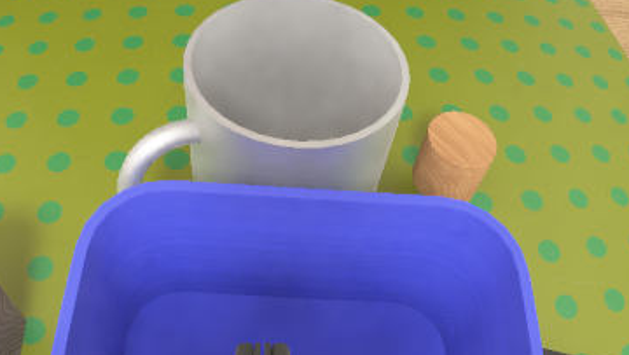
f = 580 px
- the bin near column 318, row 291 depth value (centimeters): 26.7
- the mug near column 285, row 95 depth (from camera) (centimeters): 30.1
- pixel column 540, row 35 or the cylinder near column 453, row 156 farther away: pixel column 540, row 35
